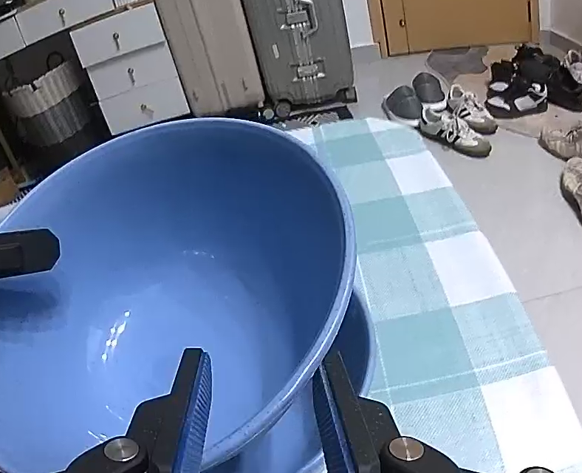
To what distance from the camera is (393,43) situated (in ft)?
7.664

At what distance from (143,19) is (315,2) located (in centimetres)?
69.6

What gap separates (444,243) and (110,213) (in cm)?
31.2

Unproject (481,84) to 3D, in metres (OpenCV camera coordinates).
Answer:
(0.881, -0.695, 1.872)

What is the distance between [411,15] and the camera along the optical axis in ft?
7.328

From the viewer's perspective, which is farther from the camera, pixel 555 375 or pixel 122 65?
pixel 122 65

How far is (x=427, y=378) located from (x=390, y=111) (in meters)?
1.584

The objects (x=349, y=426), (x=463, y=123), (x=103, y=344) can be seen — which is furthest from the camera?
(x=463, y=123)

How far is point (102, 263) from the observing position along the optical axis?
0.235 metres

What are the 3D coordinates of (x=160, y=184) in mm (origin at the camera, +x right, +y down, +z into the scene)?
(-72, -29, 243)

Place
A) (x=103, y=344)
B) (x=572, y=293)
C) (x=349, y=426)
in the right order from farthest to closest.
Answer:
(x=572, y=293) → (x=103, y=344) → (x=349, y=426)

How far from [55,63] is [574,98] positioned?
2337 mm

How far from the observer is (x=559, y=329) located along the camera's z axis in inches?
34.09

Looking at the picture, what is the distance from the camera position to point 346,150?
1.943 ft

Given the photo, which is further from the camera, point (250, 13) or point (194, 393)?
point (250, 13)

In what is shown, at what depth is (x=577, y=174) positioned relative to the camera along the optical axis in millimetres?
1151

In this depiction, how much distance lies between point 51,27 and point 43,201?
1844mm

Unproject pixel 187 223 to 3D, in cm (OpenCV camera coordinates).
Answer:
(-5.6, -0.7, 24.2)

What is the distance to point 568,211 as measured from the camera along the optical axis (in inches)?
44.86

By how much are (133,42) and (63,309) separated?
178.1 centimetres

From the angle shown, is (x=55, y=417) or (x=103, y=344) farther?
(x=103, y=344)

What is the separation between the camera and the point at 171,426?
83 mm

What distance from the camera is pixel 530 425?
0.869ft
